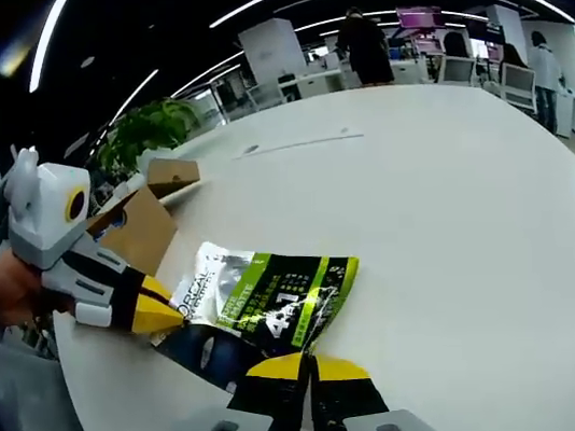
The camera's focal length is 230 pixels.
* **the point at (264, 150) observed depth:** 46.2 centimetres.
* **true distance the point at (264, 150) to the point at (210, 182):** 12.8 centimetres.
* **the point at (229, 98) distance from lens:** 529.0 centimetres.
